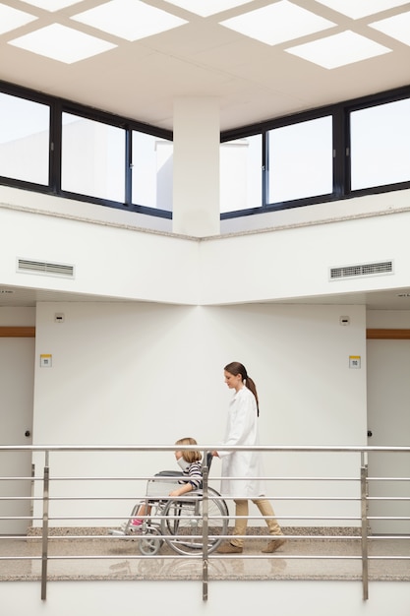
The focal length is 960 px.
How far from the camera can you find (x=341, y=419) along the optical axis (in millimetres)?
9508

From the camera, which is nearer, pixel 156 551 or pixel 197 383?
pixel 156 551

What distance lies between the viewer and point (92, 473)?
936 centimetres

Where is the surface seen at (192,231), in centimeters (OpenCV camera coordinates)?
(-13, -80, 1006)

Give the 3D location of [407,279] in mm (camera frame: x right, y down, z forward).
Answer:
(1712, -237, 8117)

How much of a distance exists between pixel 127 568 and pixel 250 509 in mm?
2612

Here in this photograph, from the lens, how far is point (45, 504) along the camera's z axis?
6512mm

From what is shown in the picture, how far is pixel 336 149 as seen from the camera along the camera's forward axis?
10.6 meters

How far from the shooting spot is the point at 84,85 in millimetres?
10125

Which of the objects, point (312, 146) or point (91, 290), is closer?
point (91, 290)

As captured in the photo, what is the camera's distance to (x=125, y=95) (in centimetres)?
1043

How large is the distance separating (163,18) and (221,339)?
3110 millimetres

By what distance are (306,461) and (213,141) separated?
3478mm

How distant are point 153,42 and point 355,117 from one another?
2731mm

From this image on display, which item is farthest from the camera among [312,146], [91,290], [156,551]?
[312,146]

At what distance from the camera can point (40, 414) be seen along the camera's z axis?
30.8 ft

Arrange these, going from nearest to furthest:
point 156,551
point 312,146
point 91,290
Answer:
point 156,551 → point 91,290 → point 312,146

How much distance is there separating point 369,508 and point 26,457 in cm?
359

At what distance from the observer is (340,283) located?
859cm

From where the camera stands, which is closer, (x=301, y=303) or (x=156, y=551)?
(x=156, y=551)

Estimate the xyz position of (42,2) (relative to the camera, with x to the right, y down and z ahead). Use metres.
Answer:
(-1.37, -2.58, 8.10)

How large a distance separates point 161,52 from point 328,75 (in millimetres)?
1806

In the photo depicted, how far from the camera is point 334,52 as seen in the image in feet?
30.3
